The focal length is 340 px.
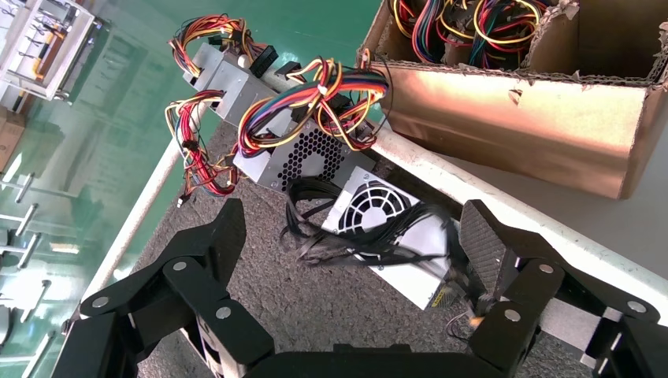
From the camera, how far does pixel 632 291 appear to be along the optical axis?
0.679 feet

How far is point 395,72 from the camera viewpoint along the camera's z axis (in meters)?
0.34

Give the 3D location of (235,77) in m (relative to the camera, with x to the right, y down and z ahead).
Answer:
(-0.124, -0.143, 0.426)

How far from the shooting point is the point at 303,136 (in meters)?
0.34

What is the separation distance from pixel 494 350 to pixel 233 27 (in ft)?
1.91

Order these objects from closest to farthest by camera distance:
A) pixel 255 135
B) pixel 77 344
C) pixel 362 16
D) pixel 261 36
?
pixel 77 344, pixel 255 135, pixel 362 16, pixel 261 36

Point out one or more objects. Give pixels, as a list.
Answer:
- table (299,306)
- power supply (410,244)

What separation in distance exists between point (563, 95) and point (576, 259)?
4.57 inches

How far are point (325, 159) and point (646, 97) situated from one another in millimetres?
261

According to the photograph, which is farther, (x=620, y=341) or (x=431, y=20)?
(x=431, y=20)

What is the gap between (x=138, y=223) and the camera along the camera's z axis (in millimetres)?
677

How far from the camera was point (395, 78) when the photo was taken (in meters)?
0.34

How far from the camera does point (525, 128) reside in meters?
0.29

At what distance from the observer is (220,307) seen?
87mm

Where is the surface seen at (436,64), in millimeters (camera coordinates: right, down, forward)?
(93, -118, 315)

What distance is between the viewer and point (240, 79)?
418 millimetres

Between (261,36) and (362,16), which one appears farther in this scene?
(261,36)

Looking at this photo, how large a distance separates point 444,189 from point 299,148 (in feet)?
0.48
